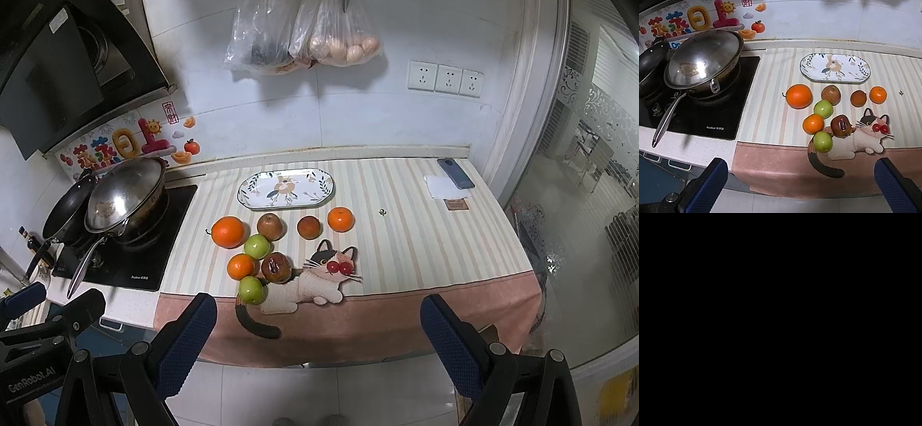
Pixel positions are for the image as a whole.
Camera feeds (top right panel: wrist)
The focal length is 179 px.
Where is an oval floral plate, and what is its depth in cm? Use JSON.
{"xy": [834, 68], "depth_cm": 71.5}
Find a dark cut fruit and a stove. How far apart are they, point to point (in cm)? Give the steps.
Dark cut fruit: at (841, 126), depth ≈ 50.3 cm
Stove: at (693, 110), depth ≈ 61.5 cm
Difference across the image ≈ 53.8 cm
Depth difference = 61.5 − 50.3 = 11.2 cm
Straight-line distance = √(difference across the image² + depth difference²) = √(53.8² + 11.2²) = 55.0 cm
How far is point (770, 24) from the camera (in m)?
0.729
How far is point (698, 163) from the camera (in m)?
0.499
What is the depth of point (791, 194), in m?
0.587
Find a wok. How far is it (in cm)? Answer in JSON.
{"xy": [703, 63], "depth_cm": 49.9}
